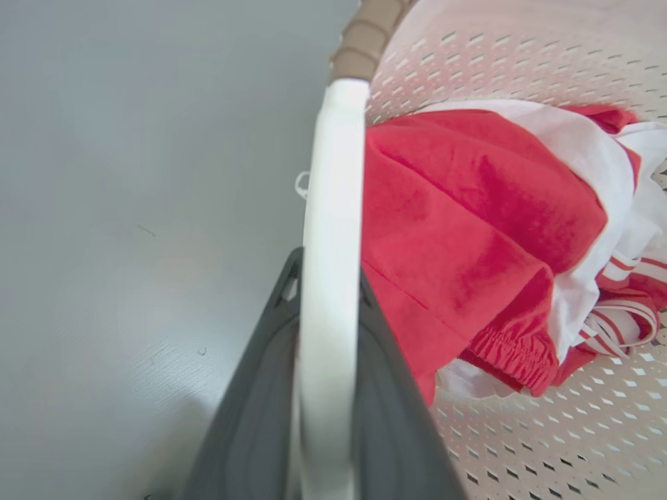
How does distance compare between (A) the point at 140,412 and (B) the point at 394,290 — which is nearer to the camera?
(B) the point at 394,290

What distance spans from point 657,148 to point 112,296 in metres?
0.435

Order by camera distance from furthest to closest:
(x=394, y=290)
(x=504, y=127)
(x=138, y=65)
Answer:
(x=138, y=65) > (x=504, y=127) > (x=394, y=290)

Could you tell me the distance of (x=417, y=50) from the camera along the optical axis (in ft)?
0.417

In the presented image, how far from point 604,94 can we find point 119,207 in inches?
14.60

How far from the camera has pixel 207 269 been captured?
33.9 centimetres

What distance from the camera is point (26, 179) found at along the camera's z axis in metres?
0.283

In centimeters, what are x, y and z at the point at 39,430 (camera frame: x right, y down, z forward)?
(-29.7, 18.4, 31.5)

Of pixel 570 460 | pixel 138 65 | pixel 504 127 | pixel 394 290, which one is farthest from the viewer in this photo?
pixel 138 65

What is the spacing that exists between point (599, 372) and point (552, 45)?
0.214m

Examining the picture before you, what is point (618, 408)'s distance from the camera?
0.217 metres

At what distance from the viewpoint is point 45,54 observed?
0.274 m

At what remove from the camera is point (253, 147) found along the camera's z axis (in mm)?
333

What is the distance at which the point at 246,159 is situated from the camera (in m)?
0.333

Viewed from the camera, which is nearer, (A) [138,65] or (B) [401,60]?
(B) [401,60]

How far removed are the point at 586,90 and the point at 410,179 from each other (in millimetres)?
118

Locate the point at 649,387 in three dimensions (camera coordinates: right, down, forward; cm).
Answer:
(20.0, 8.7, 21.8)

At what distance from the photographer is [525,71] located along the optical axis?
0.503ft

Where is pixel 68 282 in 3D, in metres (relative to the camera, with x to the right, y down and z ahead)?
(-0.253, 0.031, 0.303)

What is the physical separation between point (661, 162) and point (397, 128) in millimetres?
186

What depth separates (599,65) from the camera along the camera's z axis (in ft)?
0.503

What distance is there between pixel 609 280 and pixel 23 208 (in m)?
0.461
